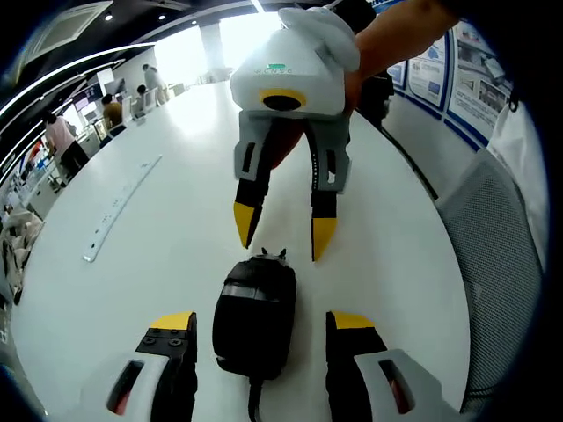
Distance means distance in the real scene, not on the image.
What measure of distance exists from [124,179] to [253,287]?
0.449 metres

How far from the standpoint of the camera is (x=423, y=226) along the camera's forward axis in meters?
0.210

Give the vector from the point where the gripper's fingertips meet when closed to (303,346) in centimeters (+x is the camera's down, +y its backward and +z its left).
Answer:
(5.3, -2.4, -2.7)

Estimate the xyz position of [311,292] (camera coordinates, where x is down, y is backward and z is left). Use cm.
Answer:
(6.8, -17.3, -4.2)

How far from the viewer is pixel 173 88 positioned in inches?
118.55

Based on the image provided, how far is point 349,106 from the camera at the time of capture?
12.8cm

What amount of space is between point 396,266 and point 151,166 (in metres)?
0.498

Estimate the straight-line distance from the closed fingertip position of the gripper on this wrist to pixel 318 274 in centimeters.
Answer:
8.3

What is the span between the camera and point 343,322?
0.282 ft

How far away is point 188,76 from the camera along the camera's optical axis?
10.748ft

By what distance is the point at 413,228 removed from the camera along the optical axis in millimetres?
210

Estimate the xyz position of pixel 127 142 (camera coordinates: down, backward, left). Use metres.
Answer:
(-0.325, -0.540, 0.573)

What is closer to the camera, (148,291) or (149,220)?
(148,291)

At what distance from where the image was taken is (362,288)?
0.169 m

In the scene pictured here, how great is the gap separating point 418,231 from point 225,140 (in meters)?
0.422

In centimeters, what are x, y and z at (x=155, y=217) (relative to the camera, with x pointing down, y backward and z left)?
(-0.9, -25.3, 17.9)

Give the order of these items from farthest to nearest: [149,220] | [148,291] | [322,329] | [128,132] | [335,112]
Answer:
[128,132] → [149,220] → [148,291] → [322,329] → [335,112]

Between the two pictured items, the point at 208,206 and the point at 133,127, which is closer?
the point at 208,206

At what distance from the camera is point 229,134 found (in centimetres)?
41.8

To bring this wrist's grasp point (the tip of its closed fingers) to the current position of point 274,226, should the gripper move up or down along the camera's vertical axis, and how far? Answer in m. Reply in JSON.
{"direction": "up", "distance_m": 0.055}

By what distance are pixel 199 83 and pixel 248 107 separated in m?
5.114

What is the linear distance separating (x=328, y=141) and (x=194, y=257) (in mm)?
187

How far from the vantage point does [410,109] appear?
1081 mm

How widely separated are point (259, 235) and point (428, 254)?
0.764 feet

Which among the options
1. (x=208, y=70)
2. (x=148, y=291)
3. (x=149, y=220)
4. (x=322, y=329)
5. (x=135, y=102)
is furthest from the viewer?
(x=208, y=70)

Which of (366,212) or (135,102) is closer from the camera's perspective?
(366,212)

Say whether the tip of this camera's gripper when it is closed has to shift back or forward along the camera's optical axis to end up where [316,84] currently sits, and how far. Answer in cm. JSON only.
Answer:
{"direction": "back", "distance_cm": 3.7}
